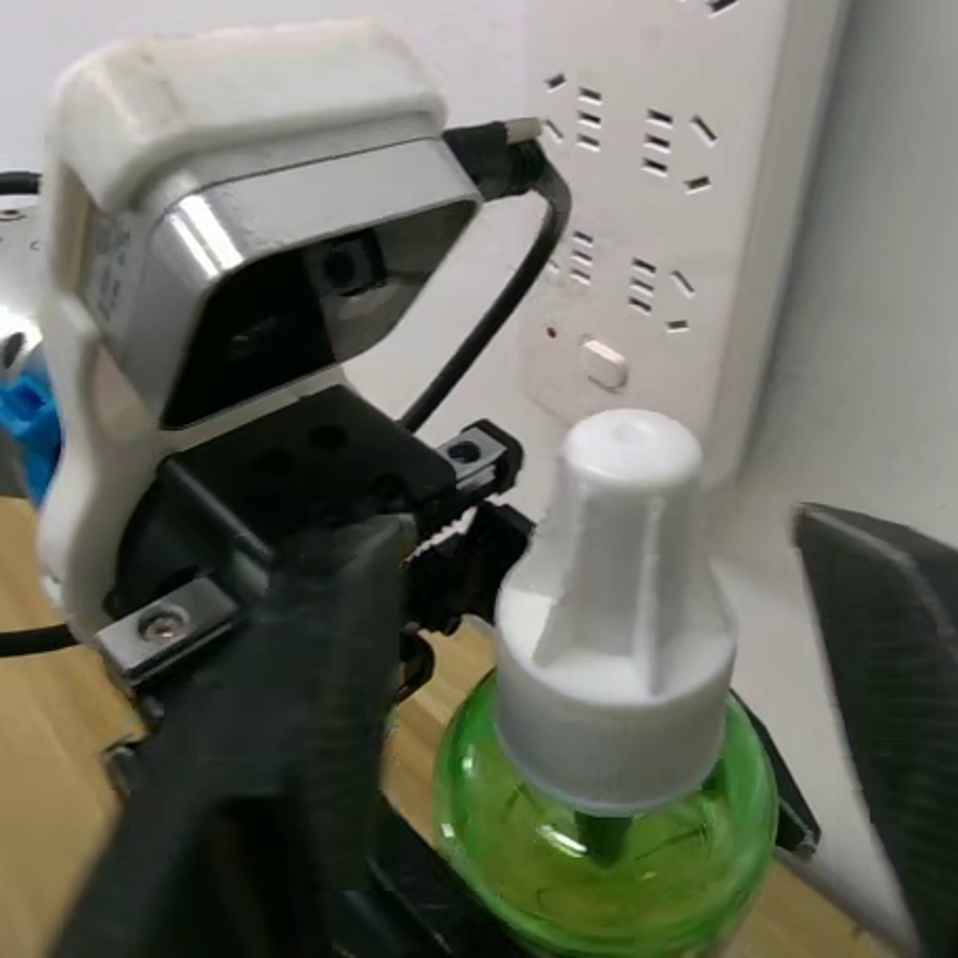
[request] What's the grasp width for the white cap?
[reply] 26mm
